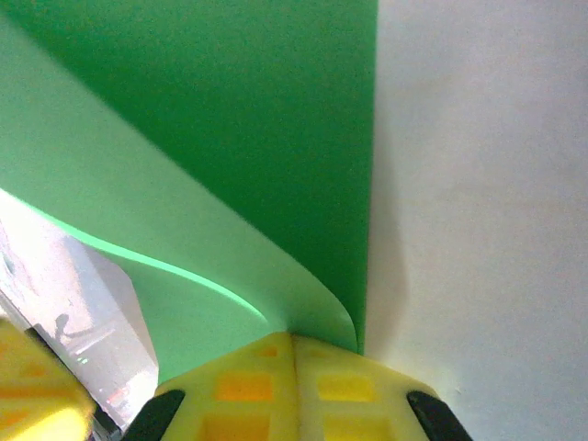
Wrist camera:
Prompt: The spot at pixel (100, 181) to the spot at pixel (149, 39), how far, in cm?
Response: 5.2 cm

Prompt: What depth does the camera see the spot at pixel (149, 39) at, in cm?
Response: 7.5 cm

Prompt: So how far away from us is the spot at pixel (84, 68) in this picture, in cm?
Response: 8.9 cm

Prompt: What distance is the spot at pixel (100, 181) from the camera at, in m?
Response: 0.110 m

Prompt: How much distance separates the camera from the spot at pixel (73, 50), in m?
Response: 0.088 m

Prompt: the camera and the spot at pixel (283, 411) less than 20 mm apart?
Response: No

